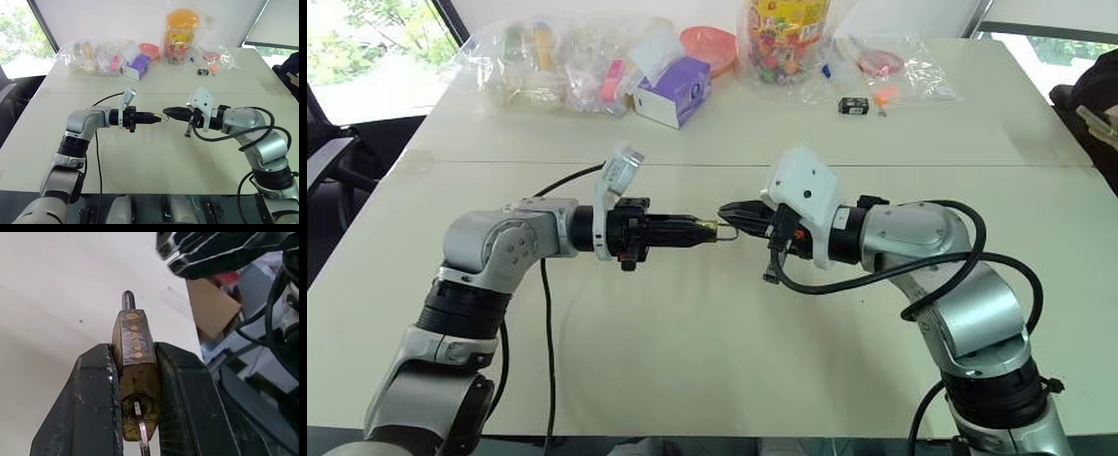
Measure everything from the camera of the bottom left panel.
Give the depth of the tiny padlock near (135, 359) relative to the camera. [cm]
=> Roughly 9.1 centimeters.
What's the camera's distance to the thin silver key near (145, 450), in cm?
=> Roughly 8.8 centimeters.
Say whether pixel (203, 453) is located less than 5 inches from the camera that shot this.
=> Yes.
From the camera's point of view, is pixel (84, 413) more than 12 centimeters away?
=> No.
